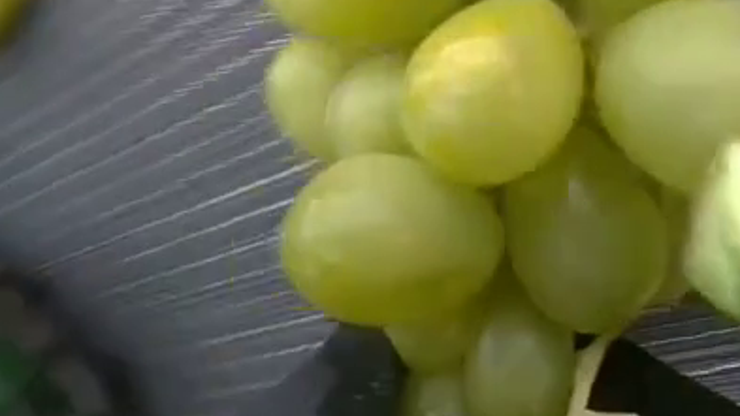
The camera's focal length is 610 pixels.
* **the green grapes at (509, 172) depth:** 70 millimeters
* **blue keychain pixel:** not found
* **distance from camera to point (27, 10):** 179 millimeters
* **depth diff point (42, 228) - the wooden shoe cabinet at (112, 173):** can't see any wooden shoe cabinet
